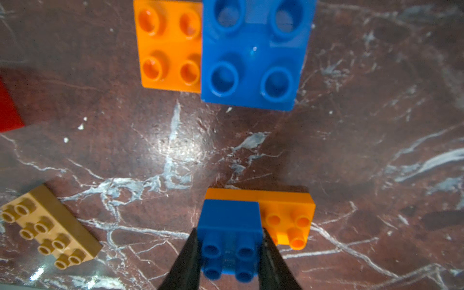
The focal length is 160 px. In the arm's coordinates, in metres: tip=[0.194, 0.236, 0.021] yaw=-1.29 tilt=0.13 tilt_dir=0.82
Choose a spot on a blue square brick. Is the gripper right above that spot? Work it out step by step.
Blue square brick: pixel (230, 216)
Going straight down, the gripper lands at: (229, 235)
Error right in the picture ≈ 0.000 m
Error up in the picture ≈ 0.018 m
Picture right, in the arm's axes = (cos(yaw), sin(yaw)) = (cos(-1.29), sin(-1.29)) = (0.277, -0.961)
Picture up, in the arm's axes = (-sin(yaw), cos(yaw)) = (0.961, 0.277)
Move = error right × picture right + error up × picture up = 0.000 × (0.277, -0.961) + 0.018 × (0.961, 0.277) = (0.017, 0.005) m
Target = tip + move = (0.194, 0.236) + (0.017, 0.005) = (0.211, 0.241) m
Distance to move = √(0.017² + 0.005²) = 0.018 m
Lined up (within 0.02 m)? 0.018 < 0.02, so yes
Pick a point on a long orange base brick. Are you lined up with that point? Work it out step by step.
Long orange base brick: pixel (286, 208)
Going straight down, the gripper lands at: (229, 235)
Error right in the picture ≈ 0.032 m
Error up in the picture ≈ 0.015 m
Picture right, in the arm's axes = (cos(yaw), sin(yaw)) = (cos(-1.29), sin(-1.29)) = (0.277, -0.961)
Picture up, in the arm's axes = (-sin(yaw), cos(yaw)) = (0.961, 0.277)
Move = error right × picture right + error up × picture up = 0.032 × (0.277, -0.961) + 0.015 × (0.961, 0.277) = (0.023, -0.027) m
Target = tip + move = (0.194, 0.236) + (0.023, -0.027) = (0.217, 0.209) m
Distance to move = √(0.023² + (-0.027)²) = 0.035 m
Lined up (within 0.02 m)? 0.035 ≥ 0.02, so no
